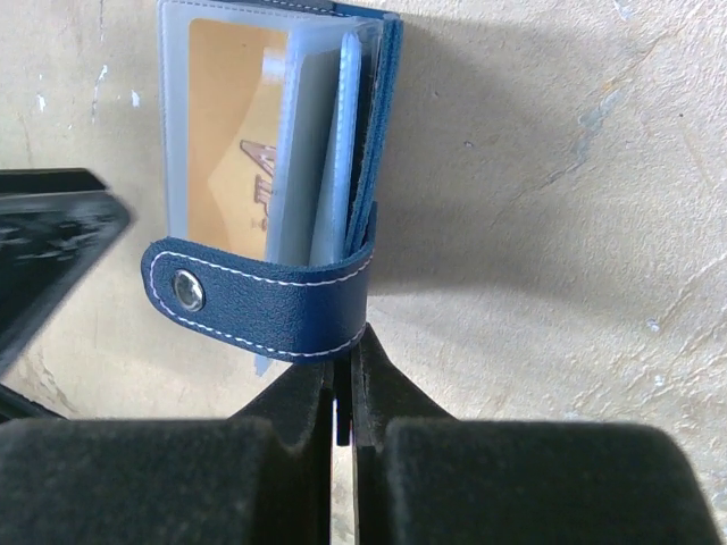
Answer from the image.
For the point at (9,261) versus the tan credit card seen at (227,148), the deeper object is the tan credit card seen at (227,148).
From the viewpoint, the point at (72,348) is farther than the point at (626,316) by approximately 6 inches.
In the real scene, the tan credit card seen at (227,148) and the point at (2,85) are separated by 7 inches, point to point.
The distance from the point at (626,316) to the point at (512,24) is 4 inches.
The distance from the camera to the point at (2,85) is 10 inches.
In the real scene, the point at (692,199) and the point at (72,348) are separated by 13 inches, point to point.
